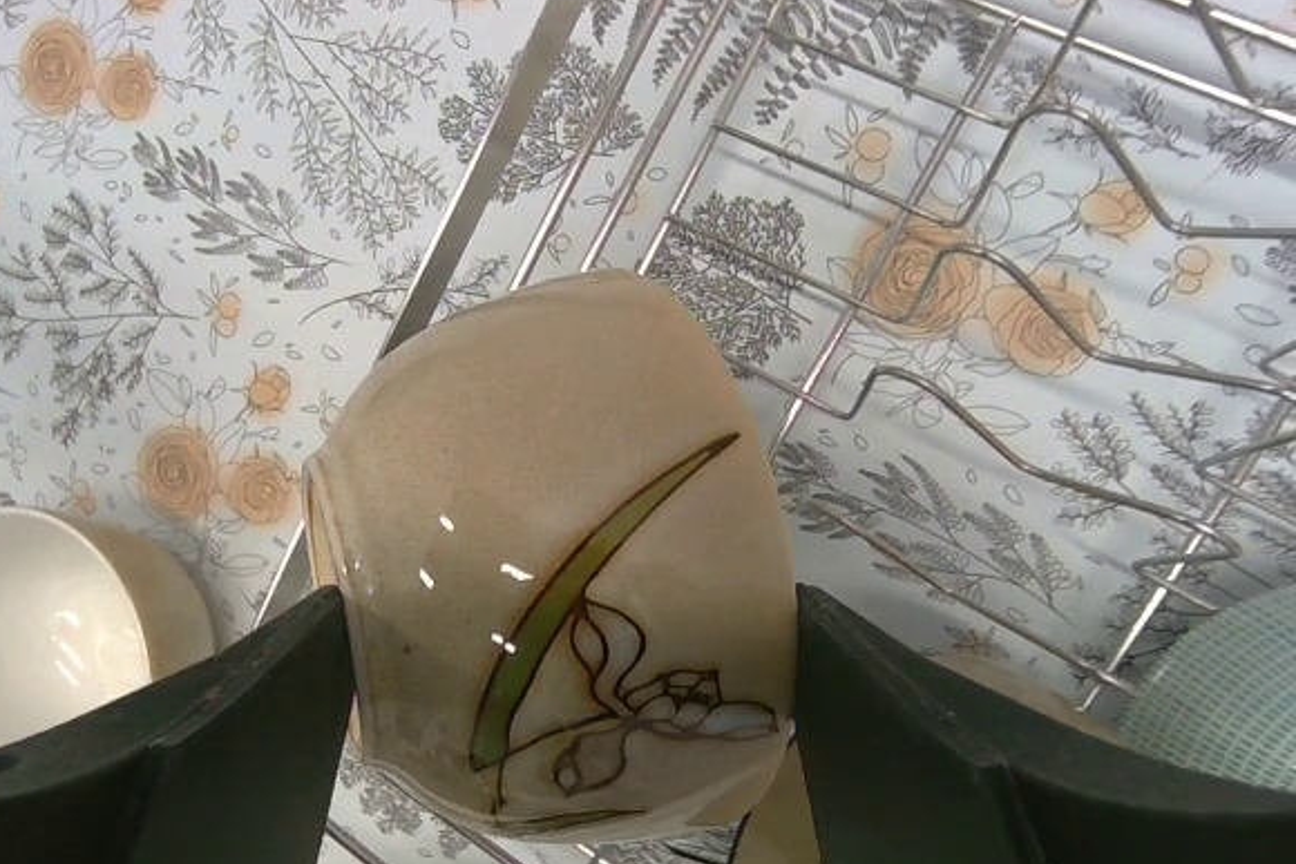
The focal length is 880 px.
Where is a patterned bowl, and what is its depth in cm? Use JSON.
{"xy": [548, 532], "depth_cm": 12.8}
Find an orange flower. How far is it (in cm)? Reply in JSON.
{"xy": [56, 59], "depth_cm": 36.7}
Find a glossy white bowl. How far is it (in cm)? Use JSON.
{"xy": [36, 615], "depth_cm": 35.3}
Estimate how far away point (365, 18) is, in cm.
32.4
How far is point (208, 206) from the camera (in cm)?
34.7
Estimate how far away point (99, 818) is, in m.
0.069
